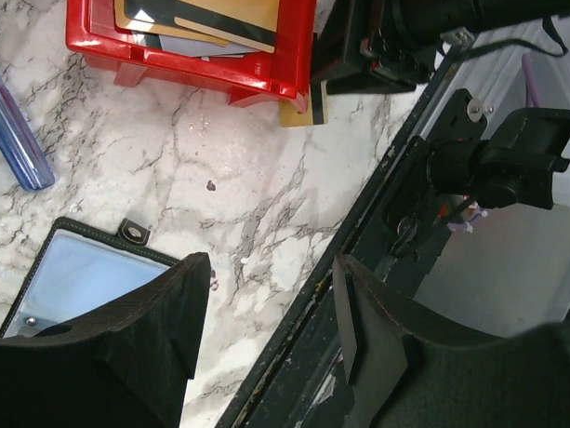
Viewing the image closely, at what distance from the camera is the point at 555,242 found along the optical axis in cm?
61.3

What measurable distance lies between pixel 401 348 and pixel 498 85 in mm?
534

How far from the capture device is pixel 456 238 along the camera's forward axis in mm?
483

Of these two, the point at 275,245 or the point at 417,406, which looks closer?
the point at 417,406

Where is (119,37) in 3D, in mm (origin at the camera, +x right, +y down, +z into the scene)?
(-122, -130, 268)

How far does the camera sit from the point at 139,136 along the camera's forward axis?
28.5 centimetres

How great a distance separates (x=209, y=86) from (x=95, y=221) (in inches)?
5.47

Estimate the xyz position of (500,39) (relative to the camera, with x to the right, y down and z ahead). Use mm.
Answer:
(284, -230, 474)

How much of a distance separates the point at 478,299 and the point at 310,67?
1.395 feet

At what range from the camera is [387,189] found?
1.353 ft

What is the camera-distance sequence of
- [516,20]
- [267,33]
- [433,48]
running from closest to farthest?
[516,20], [433,48], [267,33]

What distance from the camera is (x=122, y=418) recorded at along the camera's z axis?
7.2 cm

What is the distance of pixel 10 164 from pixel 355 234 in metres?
0.313

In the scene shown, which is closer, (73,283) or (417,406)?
(417,406)

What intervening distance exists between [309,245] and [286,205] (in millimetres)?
50

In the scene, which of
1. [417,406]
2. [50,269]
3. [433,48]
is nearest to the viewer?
[417,406]

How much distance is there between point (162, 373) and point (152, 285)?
0.025 metres

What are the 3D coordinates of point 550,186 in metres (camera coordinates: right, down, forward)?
(0.225, -0.023, 0.304)

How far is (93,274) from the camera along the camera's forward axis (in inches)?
10.78

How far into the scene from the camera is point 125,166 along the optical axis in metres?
0.283

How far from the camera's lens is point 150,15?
27.1cm

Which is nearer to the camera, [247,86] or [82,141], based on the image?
[247,86]

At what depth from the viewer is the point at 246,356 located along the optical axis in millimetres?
358
